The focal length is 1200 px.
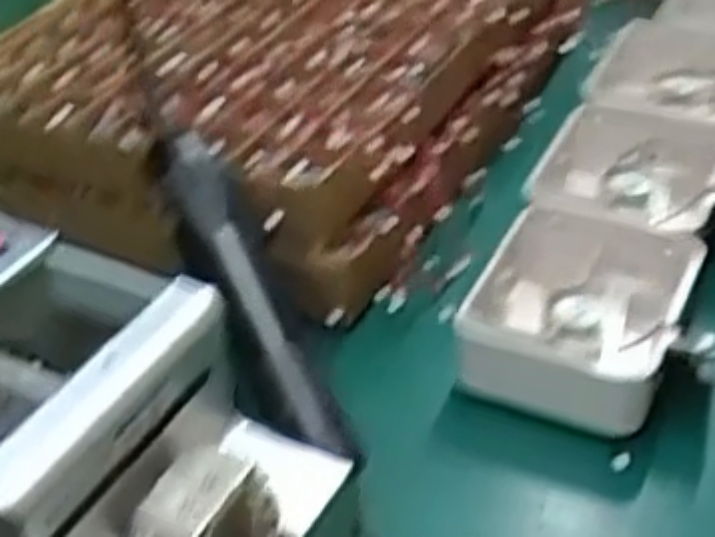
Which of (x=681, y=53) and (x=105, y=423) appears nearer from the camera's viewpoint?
(x=105, y=423)

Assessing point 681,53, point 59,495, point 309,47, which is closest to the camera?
point 59,495

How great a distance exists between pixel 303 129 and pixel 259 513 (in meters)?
0.282

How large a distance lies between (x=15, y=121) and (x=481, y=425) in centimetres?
31.5

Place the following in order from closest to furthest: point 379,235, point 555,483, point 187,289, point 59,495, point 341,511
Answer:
point 59,495 < point 187,289 < point 341,511 < point 555,483 < point 379,235

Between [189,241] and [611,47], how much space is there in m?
0.402

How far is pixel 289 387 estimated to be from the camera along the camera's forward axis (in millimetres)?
545

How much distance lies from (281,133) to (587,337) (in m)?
0.199

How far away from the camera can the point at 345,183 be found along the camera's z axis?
2.051ft

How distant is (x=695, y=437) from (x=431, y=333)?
14.0 centimetres

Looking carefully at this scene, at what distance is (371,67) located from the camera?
0.743 metres

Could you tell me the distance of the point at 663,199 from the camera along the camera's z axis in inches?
28.08

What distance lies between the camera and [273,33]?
2.505ft

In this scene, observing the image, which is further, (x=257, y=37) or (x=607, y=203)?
(x=257, y=37)

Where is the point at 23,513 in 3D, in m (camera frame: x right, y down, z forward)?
(-0.108, 0.079, 0.380)

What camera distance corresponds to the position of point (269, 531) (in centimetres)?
44.7

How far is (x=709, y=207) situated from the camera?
704 millimetres

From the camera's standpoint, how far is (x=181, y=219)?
0.585m

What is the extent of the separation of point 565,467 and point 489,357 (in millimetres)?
64

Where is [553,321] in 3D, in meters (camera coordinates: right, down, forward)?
(0.098, 0.027, 0.616)

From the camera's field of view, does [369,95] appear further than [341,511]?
Yes

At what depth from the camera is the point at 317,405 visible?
54.6cm

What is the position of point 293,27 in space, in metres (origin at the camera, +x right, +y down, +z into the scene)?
(-0.041, -0.154, 0.761)
